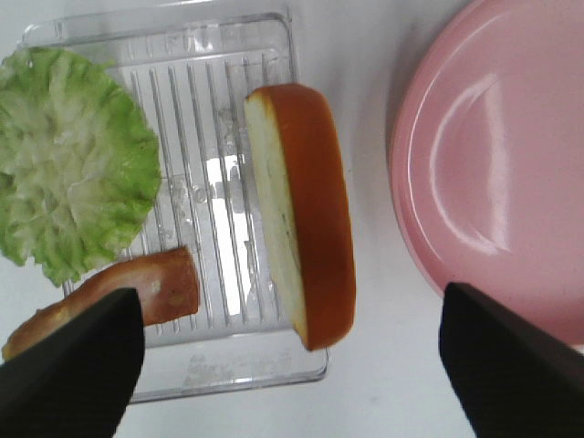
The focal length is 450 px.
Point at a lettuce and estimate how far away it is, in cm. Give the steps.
Position in the image: (68, 201)
Endpoints: (80, 56), (80, 277)
Apparent size = 277 - 56 = 221 px
Physical size: about 11.4 cm
Distance = focal length * physical size / apparent size = 450 * 11.4 / 221 = 23.2 cm
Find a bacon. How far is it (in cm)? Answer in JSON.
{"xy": [147, 290], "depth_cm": 28.0}
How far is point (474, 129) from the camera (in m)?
0.269
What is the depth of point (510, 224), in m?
0.277
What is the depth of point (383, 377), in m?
0.296
